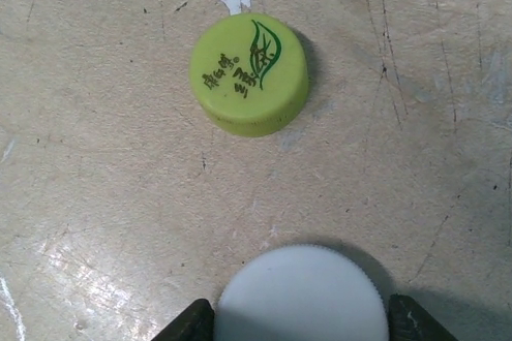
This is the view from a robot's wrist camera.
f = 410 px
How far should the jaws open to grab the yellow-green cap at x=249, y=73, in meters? 0.029 meters
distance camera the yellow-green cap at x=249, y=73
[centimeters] 10.0 centimeters
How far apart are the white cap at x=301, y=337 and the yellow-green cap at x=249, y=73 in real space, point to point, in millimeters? 63 millimeters
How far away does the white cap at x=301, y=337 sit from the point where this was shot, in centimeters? 8.7 centimeters
